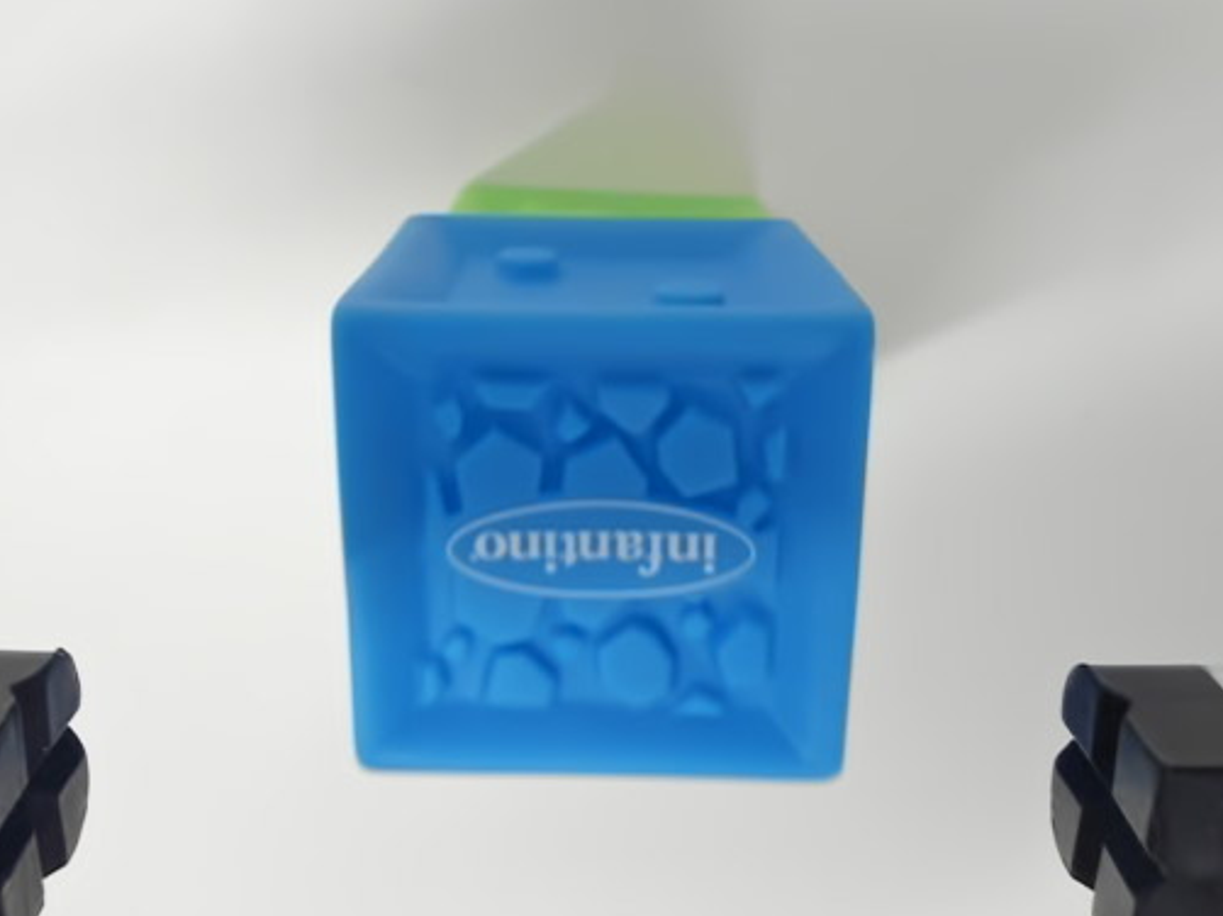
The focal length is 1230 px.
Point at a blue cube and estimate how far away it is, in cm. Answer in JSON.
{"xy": [607, 415], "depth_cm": 12.5}
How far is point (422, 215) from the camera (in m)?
0.22
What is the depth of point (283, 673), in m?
0.25
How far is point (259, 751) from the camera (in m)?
0.26
